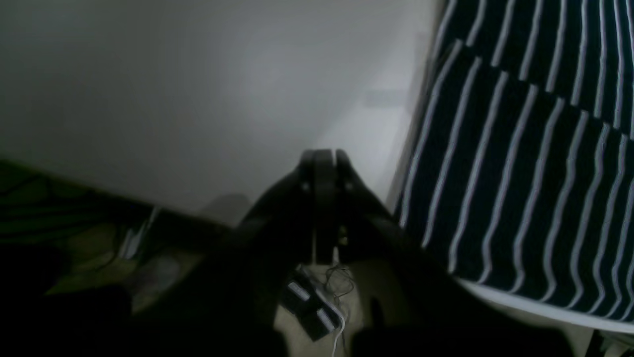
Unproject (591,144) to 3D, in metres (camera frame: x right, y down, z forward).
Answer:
(0.230, -0.032, 0.226)

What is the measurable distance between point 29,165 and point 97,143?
0.052 m

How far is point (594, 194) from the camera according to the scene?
0.225 m

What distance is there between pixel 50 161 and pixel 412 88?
271 millimetres

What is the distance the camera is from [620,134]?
233 millimetres

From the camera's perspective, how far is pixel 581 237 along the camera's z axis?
0.221 m

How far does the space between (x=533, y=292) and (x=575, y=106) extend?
15.9 centimetres

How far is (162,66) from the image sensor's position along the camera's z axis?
19.6cm

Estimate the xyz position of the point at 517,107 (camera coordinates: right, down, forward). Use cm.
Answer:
(15.8, -6.0, 21.7)

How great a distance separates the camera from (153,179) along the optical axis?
0.632 ft

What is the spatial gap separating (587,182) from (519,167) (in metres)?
0.069

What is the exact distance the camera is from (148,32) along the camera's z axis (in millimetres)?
197

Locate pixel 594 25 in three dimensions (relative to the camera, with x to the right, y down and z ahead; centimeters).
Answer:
(23.8, -13.7, 23.0)

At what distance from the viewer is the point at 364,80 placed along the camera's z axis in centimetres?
20.6

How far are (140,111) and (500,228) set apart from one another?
0.285 metres

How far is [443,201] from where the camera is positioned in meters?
0.204

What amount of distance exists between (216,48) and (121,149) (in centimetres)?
10.1

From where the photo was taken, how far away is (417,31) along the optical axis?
0.210 m
